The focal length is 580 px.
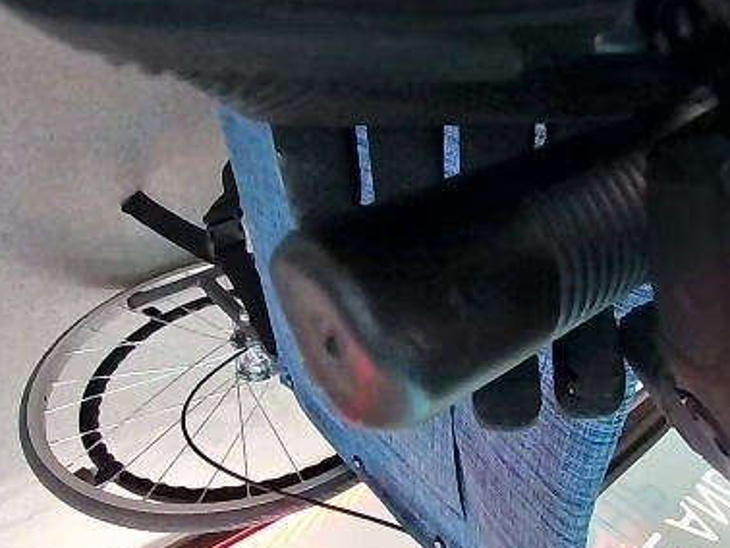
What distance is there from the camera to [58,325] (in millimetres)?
856

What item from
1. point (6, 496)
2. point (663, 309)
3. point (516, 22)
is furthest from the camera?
point (6, 496)

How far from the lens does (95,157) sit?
80.3cm

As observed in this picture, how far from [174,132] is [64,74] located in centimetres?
13.4

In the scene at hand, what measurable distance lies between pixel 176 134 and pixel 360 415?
82.9 centimetres

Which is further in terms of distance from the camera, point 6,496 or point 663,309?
point 6,496

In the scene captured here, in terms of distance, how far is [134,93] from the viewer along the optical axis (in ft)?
2.630

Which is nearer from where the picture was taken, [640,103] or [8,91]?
[640,103]

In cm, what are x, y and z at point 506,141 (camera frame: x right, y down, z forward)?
(2.3, -2.2, 9.6)

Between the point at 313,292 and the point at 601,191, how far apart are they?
4.3cm

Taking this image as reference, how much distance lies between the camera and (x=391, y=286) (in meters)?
0.075

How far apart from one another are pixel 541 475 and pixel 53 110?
707 mm

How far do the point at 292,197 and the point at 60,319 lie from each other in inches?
32.93

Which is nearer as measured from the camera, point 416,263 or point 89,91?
point 416,263

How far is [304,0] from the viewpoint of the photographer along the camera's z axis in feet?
0.171

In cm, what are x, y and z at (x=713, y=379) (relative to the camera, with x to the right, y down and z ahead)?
(4.4, 1.3, 6.7)

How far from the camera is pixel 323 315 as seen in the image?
7.8 centimetres

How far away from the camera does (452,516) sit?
17.42 inches

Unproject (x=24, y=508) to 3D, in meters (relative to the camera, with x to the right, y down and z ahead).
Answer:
(-0.490, 0.345, 0.931)

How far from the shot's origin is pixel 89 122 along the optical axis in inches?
30.94

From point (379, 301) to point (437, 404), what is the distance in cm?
1.7

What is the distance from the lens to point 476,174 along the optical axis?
0.088m

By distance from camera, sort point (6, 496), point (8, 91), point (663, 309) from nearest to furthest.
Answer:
point (663, 309), point (8, 91), point (6, 496)
